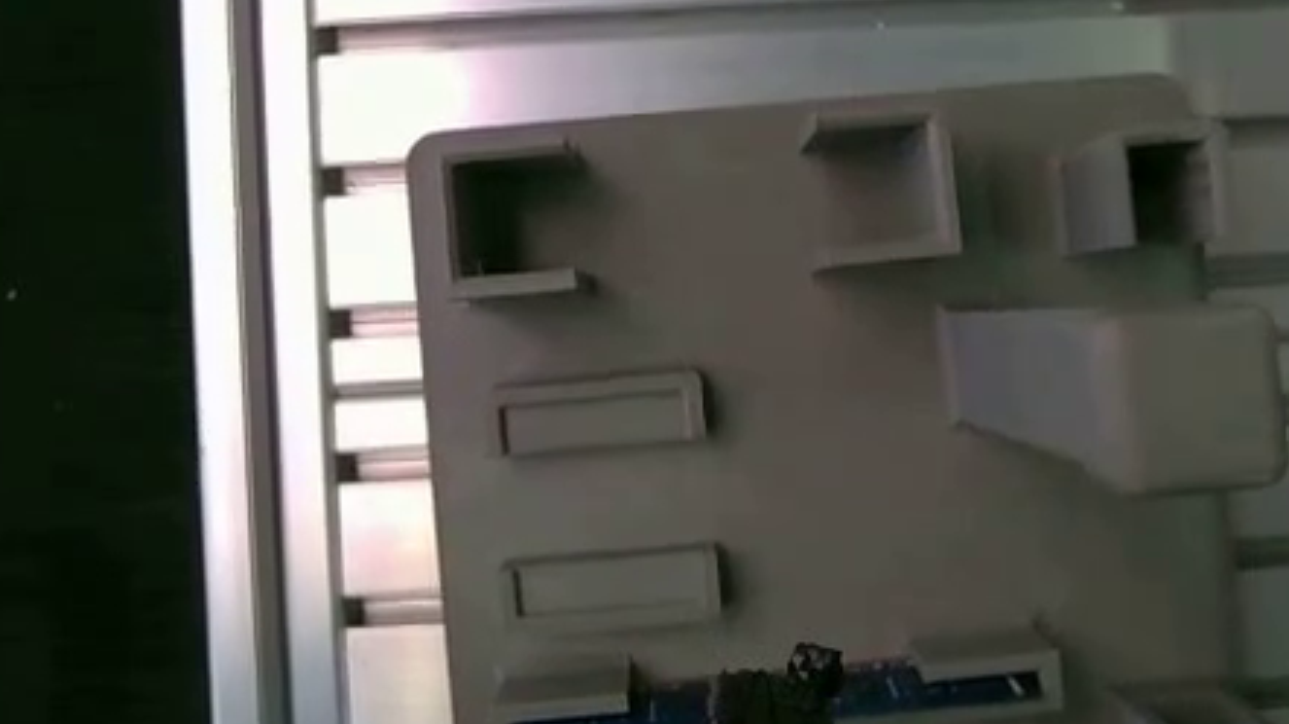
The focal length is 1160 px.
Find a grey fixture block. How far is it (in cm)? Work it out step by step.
Pixel: (1159, 398)
Edge pixels: (1110, 309), (1115, 487)
Apparent span = √((1115 − 1110)² + (487 − 309)²) = 178 px
Physical span ≈ 2.8 cm
Depth = focal length × physical span ÷ apparent span = 1160 × 2.8 ÷ 178 = 18.2 cm
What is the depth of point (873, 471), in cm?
31.6
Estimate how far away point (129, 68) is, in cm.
116.3
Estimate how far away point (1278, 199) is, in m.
0.329
